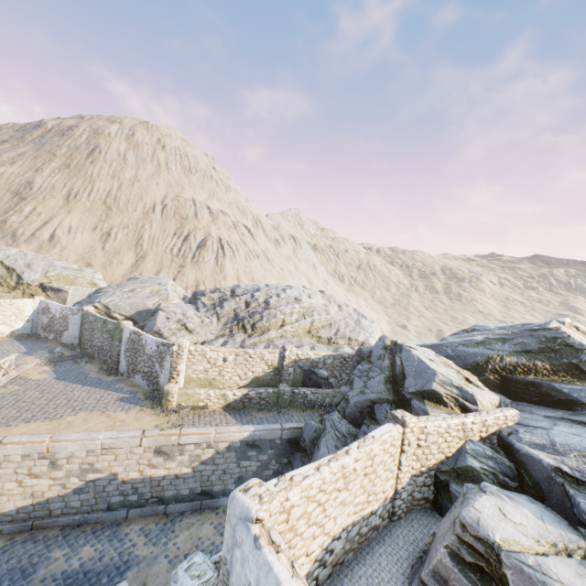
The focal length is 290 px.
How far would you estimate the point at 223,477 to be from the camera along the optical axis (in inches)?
519

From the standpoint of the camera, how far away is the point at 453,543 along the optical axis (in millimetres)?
6512

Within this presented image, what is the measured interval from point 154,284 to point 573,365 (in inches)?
1224

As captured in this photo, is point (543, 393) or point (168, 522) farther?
point (543, 393)

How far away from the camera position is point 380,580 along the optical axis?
721cm

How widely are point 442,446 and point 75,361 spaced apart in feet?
70.0

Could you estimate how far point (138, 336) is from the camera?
684 inches

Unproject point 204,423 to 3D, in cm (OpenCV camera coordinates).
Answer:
(-412, 608, 1365)

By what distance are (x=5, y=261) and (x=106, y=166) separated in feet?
151

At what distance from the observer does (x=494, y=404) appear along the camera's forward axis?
12.9 m

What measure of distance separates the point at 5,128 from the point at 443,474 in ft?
376

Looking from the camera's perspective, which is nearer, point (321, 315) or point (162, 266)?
point (321, 315)

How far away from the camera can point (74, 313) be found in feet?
75.5

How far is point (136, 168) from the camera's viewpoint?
67812 millimetres

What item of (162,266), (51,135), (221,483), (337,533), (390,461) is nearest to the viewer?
(337,533)

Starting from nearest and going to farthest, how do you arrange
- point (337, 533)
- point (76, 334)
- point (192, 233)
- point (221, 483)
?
point (337, 533)
point (221, 483)
point (76, 334)
point (192, 233)

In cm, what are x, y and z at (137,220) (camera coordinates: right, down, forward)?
(-2971, -1394, 5609)

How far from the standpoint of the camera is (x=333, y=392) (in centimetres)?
1752

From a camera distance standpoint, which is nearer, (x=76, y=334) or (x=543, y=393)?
(x=543, y=393)

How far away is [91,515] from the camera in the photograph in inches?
452

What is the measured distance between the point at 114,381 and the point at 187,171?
7383 centimetres

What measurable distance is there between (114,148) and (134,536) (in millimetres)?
80086

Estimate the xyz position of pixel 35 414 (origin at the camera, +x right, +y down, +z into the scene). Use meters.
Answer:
(-11.14, 5.24, 12.66)
